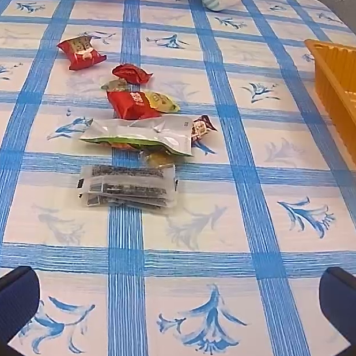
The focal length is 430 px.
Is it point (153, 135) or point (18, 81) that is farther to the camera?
point (18, 81)

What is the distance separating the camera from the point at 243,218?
38.9 centimetres

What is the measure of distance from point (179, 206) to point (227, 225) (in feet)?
0.15

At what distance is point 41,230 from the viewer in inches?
13.56

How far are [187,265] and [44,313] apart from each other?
0.12m

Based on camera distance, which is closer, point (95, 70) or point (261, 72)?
point (95, 70)

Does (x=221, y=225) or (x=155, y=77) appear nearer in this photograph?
(x=221, y=225)

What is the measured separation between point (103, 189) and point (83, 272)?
77 millimetres

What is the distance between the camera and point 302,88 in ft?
1.93

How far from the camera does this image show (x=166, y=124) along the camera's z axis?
1.433 feet

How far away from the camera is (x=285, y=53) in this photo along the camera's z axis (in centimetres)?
65.5

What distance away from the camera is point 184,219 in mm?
379

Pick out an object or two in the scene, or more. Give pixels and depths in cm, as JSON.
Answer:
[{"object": "small brown sweet", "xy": [205, 127], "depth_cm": 44.7}, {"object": "silver pouch", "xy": [140, 134], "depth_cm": 42.1}, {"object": "red wrapper", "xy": [81, 52], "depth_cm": 52.4}, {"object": "red sweet", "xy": [132, 73], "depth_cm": 51.9}, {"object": "red packet", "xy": [131, 104], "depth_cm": 44.6}]

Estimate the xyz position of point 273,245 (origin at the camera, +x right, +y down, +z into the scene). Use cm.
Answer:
(8.3, 5.9, 36.9)

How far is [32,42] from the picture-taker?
1.877 feet

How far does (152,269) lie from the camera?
1.095ft

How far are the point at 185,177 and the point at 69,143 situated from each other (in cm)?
12.4

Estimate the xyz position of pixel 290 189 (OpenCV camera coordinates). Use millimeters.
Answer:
(113, 12, 427)
